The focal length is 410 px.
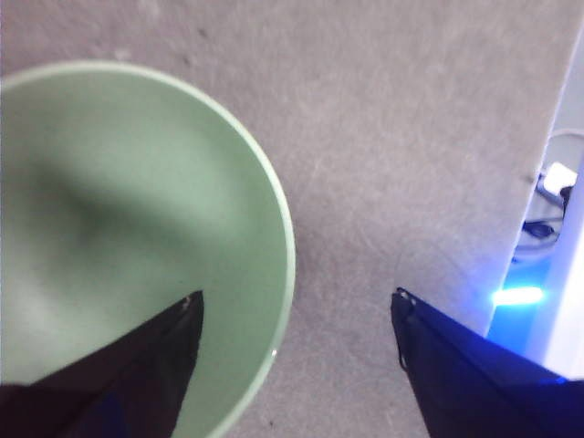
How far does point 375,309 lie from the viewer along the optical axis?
0.880ft

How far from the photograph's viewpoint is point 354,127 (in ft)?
0.94

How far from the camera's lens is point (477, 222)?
0.932ft

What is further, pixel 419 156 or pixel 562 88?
pixel 562 88

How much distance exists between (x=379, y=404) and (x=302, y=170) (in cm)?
15.7

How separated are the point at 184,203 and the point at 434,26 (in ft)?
0.74

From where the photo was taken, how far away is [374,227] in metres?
0.28

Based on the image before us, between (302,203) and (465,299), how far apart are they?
0.410 feet

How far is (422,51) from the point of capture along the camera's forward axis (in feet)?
0.99

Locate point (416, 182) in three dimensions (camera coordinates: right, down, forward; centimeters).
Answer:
(8.1, -2.6, 28.5)

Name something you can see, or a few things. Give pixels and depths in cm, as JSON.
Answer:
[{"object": "green bowl", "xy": [129, 237], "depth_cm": 23.8}]

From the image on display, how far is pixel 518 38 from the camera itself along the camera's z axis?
0.31 m

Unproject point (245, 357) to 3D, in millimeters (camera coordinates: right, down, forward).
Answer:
(-22, 57, 170)

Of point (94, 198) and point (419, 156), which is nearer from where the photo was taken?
point (94, 198)

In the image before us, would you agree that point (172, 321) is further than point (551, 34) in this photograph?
No

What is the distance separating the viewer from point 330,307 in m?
0.27

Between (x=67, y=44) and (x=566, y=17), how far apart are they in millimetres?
365

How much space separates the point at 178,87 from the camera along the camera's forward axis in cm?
16.4
